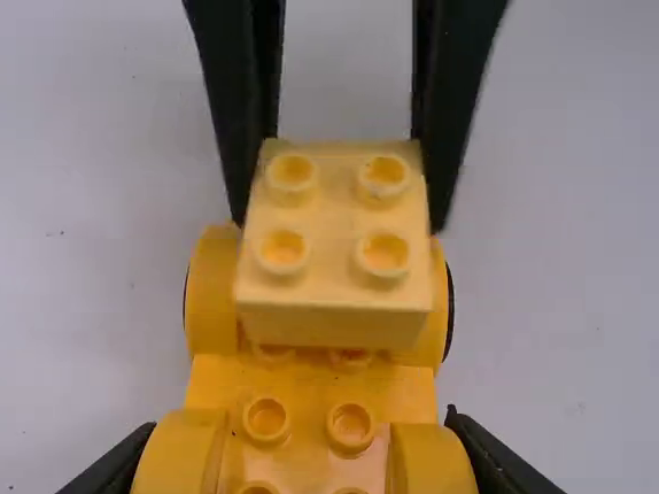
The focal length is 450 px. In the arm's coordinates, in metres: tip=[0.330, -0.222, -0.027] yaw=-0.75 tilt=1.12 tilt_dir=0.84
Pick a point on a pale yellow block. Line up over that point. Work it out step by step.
Pale yellow block: at (333, 276)
Spot straight below the gripper: (303, 442)
Gap right in the picture ~ 0.007 m
Gap up in the picture ~ 0.015 m
Picture right, in the arm's axes = (cos(yaw), sin(yaw)) = (cos(-0.75), sin(-0.75)) = (0.732, -0.682)
Picture up, in the arm's axes = (-sin(yaw), cos(yaw)) = (0.682, 0.732)
Move = gap right * picture right + gap up * picture up = 0.007 * (0.732, -0.682) + 0.015 * (0.682, 0.732) = (0.015, 0.006) m
Goal = tip + move = (0.330, -0.222) + (0.015, 0.006) = (0.345, -0.216) m
Length of the move = sqrt(0.015**2 + 0.006**2) = 0.016 m
Lined up before moving (within 0.02 m)? 0.016 < 0.02, so yes
